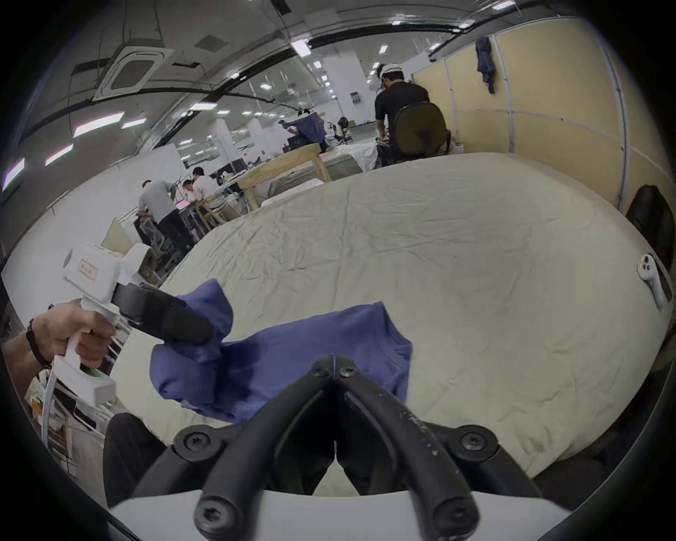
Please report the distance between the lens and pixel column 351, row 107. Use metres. 4.619 metres or so.
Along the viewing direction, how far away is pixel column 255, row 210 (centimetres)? Close to 109.2 centimetres.
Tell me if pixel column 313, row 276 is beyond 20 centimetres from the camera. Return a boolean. True
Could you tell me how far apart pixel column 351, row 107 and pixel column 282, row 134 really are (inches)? Roughly 130.0 inches.
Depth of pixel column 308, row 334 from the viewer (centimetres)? It's about 26.2 centimetres away.
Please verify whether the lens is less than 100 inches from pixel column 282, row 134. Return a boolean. False
